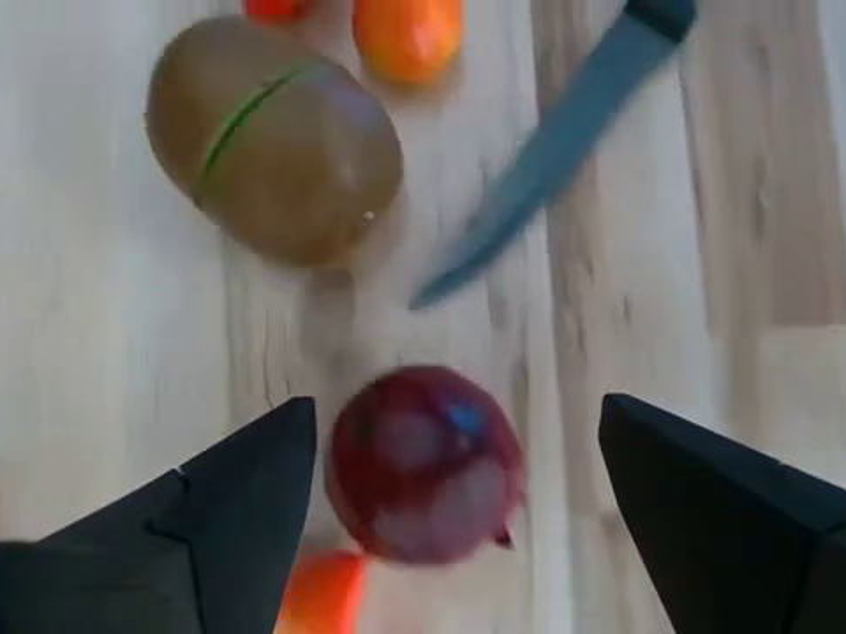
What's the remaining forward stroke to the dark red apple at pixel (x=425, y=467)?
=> That'd be 1.7 cm.
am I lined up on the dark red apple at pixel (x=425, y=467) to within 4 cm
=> yes
